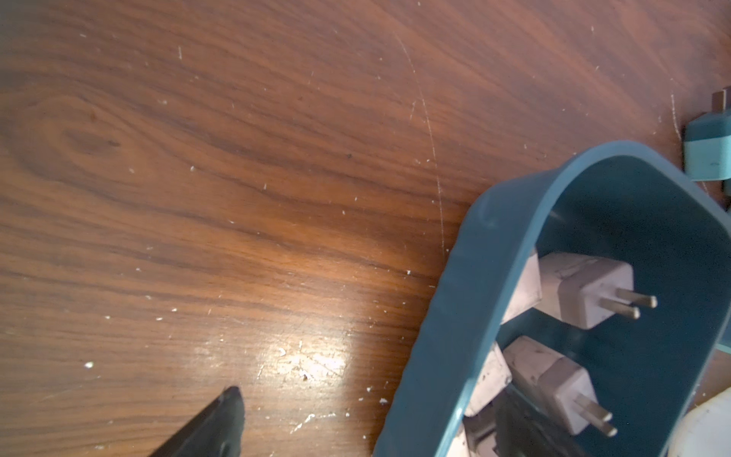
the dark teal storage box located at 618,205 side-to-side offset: 6 inches right
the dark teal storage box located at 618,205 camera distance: 6 inches
